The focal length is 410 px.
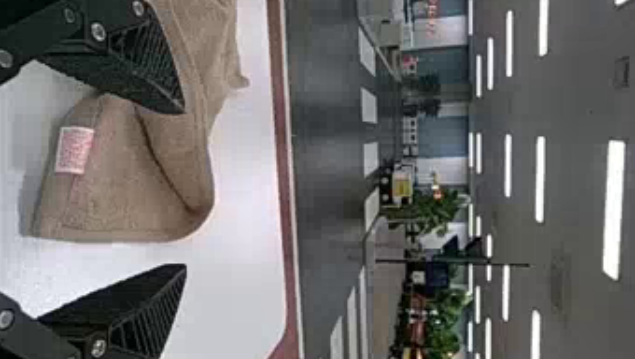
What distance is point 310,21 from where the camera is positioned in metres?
3.863

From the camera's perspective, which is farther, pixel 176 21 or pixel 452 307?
pixel 452 307

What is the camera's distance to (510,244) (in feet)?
26.710

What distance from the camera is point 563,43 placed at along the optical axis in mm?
4968

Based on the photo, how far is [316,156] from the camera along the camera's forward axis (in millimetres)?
3966

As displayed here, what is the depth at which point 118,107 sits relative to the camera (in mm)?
298

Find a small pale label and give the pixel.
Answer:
(75, 150)

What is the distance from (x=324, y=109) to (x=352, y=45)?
2.015 m

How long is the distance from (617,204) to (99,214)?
4.274 metres

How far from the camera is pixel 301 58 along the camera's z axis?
3542 millimetres

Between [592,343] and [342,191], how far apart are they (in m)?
3.163

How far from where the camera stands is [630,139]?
10.829 feet

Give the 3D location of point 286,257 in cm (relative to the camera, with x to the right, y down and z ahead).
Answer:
(-23.3, 59.7, 312.3)

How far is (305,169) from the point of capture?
3.596m

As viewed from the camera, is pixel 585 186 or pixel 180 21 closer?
pixel 180 21

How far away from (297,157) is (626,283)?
302.7cm

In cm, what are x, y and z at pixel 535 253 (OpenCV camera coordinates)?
(348.8, 118.2, 630.1)

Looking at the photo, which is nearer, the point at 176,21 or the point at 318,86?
the point at 176,21
